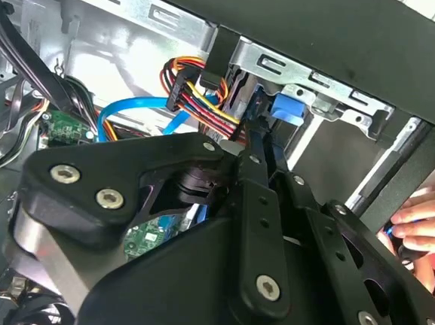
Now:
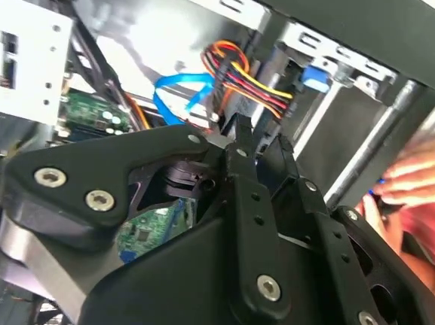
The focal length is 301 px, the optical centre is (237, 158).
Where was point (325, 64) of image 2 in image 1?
[299, 93]
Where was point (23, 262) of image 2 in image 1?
on the gripper
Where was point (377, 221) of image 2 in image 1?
hidden
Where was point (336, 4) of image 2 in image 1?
[302, 19]
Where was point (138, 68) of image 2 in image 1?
[125, 86]
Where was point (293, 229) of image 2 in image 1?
on the gripper
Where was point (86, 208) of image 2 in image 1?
on the gripper
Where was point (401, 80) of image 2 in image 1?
[400, 116]
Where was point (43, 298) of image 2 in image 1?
[14, 323]
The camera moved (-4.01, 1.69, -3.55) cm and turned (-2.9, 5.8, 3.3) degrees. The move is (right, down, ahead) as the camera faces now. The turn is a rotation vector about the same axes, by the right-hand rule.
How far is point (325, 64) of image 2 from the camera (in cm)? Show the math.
Same point in image 1: (299, 93)
Lens distortion: small
With the camera's turn undone = (299, 93) rotated by (2.9, -5.8, -3.3) degrees = (264, 75)
Parallax in x = 264 - 325 = -61 px
Pixels from centre = 264 - 237 = 27 px
Depth = (focal length * move right - pixels from centre * move ahead) / parallax = (301 * (-4.01) - 27 * (-3.55)) / (-61) = (-1207.01 - (-95.85)) / (-61) = -1111.16 / (-61) = 18.2 cm
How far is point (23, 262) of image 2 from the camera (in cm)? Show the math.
Same point in image 1: it moves with the camera, so can't triangulate
Depth ~ 6.9 cm
